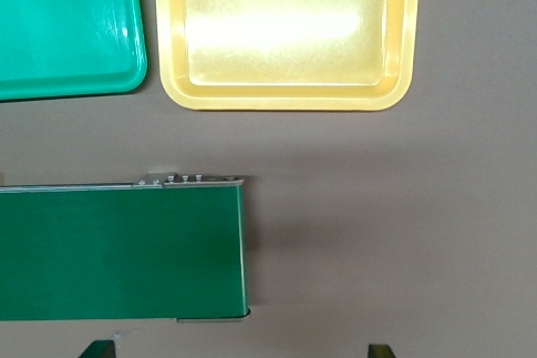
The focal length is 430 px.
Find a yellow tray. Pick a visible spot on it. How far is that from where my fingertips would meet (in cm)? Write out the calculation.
Where the fingertips would meet: at (245, 354), depth ≈ 16.4 cm
Yellow tray: at (282, 20), depth ≈ 46.0 cm
Ahead = object depth − fingertip depth = 46.0 − 16.4 = 29.6 cm
Right of the fingertips ≈ 2.0 cm
Down from the fingertips ≈ -25.1 cm
Total distance = √(ahead² + right² + down²) = √(29.6² + 2.0² + (-25.1)²) = 38.9 cm
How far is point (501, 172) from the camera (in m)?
0.499
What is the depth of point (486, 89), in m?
0.475
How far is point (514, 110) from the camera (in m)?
0.481
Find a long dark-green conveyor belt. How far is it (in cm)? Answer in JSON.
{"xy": [84, 252], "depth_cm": 46.1}
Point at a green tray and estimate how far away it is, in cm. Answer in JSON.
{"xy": [29, 13], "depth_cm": 46.2}
